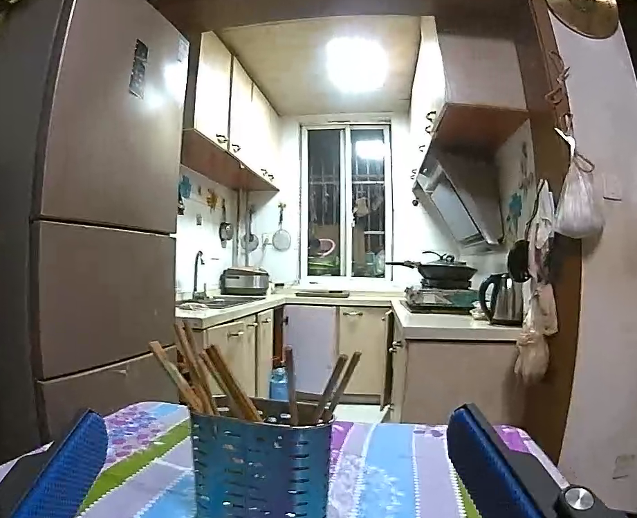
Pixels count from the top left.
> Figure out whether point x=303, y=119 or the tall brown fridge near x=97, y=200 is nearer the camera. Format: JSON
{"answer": "tall brown fridge near x=97, y=200"}
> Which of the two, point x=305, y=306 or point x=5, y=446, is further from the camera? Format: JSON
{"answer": "point x=305, y=306"}
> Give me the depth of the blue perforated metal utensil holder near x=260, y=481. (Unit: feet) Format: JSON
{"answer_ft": 1.2}
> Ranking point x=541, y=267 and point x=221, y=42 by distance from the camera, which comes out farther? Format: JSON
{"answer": "point x=221, y=42"}
